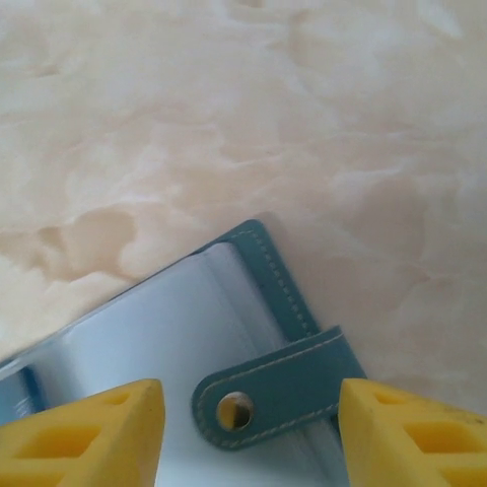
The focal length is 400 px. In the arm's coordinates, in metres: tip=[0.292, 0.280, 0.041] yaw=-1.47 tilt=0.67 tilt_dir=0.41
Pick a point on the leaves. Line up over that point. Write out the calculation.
Leaves: at (158, 335)
Where the gripper would land: (272, 381)
Error right in the image ≈ -0.039 m
Error up in the image ≈ 0.013 m
Image right, in the arm's axes = (cos(yaw), sin(yaw)) = (cos(-1.47), sin(-1.47)) = (0.101, -0.995)
Image up, in the arm's axes = (-sin(yaw), cos(yaw)) = (0.995, 0.101)
Move = error right × image right + error up × image up = -0.039 × (0.101, -0.995) + 0.013 × (0.995, 0.101) = (0.009, 0.040) m
Target = tip + move = (0.292, 0.280) + (0.009, 0.040) = (0.301, 0.320) m
Length of the move = √(0.009² + 0.040²) = 0.041 m
Lined up before moving (within 0.02 m)? 0.041 ≥ 0.02, so no
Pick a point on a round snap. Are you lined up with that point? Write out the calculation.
Round snap: at (234, 410)
Where the gripper would land: (272, 381)
Error right in the image ≈ -0.012 m
Error up in the image ≈ -0.009 m
Image right, in the arm's axes = (cos(yaw), sin(yaw)) = (cos(-1.47), sin(-1.47)) = (0.101, -0.995)
Image up, in the arm's axes = (-sin(yaw), cos(yaw)) = (0.995, 0.101)
Move = error right × image right + error up × image up = -0.012 × (0.101, -0.995) + (-0.009) × (0.995, 0.101) = (-0.010, 0.011) m
Target = tip + move = (0.292, 0.280) + (-0.010, 0.011) = (0.282, 0.291) m
Length of the move = √((-0.010)² + 0.011²) = 0.015 m
Lined up (within 0.02 m)? 0.015 < 0.02, so yes
